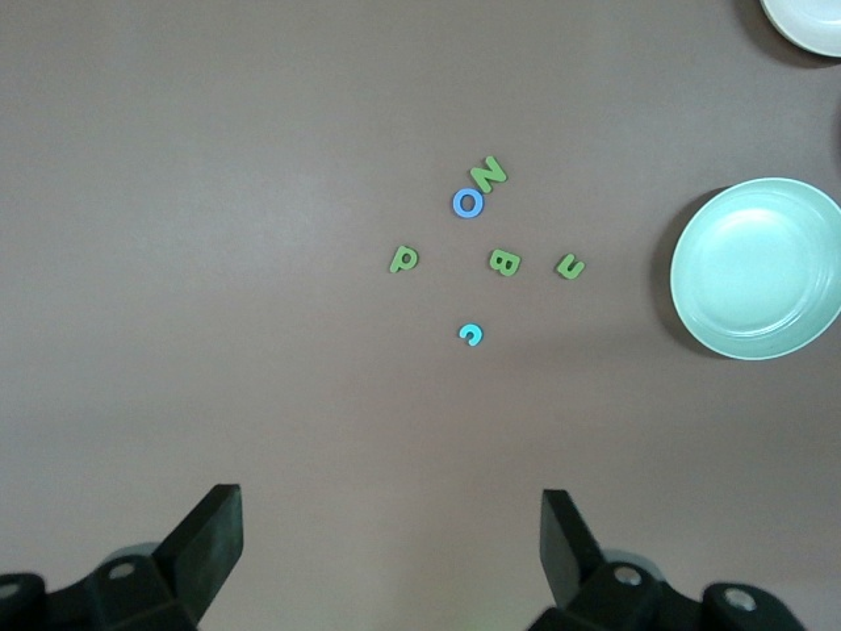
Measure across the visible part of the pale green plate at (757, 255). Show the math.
True size ≈ 19.7 cm
Opposite edges: (755, 180), (755, 359)
Size in the image = 359 - 180 = 179 px
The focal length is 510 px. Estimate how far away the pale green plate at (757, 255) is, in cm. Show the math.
Distance from the camera = focal length · true size / size in the image = 510 · 19.7 / 179 = 56.1 cm
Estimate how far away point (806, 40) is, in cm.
52.3
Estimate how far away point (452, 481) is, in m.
0.63
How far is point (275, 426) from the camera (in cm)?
62.4
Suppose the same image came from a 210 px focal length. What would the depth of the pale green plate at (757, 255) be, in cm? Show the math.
Distance from the camera = focal length · true size / size in the image = 210 · 19.7 / 179 = 23.1 cm
